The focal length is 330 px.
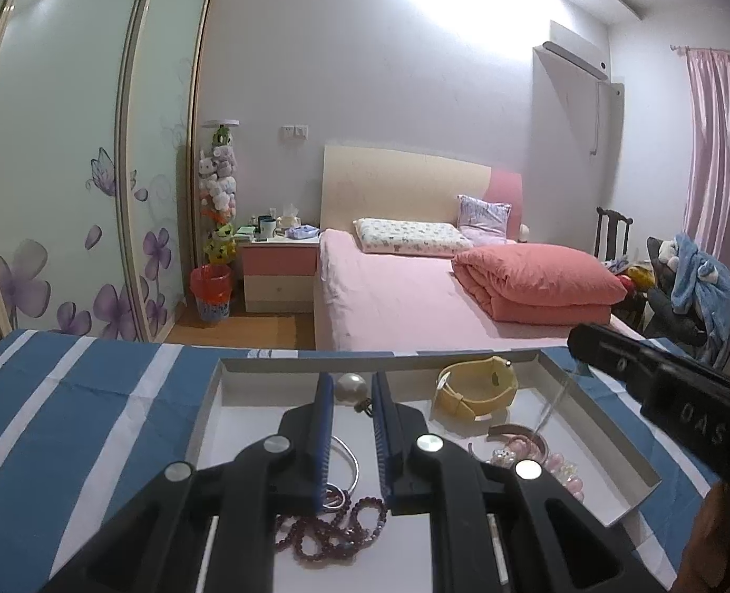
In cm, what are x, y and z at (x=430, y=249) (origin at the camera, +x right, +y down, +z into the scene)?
(36.3, -26.4, 176.5)

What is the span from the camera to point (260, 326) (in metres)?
1.81

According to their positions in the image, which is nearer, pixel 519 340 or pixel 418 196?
pixel 519 340

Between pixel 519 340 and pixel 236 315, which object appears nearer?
pixel 519 340

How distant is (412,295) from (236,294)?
4.052 feet

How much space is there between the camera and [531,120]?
6.699 ft

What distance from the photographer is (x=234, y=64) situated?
1.59 metres

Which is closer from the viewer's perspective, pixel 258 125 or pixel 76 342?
pixel 76 342

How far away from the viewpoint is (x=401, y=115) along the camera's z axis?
192.4 centimetres

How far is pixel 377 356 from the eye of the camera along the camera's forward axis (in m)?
0.29

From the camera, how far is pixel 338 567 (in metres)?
0.13

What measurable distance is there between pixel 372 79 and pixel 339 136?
47.5 cm

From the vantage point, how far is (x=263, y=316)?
190.8 centimetres

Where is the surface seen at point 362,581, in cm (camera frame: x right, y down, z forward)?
(0.0, 15.6, 12.6)

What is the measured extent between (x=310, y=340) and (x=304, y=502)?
169.6 centimetres

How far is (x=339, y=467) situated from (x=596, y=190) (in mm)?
3283

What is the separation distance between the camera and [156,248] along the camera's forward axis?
1445 millimetres

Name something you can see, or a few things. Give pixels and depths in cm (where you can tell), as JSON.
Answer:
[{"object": "dark red beaded string", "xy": [338, 532]}, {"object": "wide strap", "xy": [478, 387], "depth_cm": 28.4}, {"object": "large white pearl bead", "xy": [351, 388]}, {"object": "pink bead bracelet", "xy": [560, 463]}, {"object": "shallow white rectangular cardboard tray", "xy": [612, 437], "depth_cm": 20.0}, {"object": "thin silver bangle", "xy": [349, 466]}]
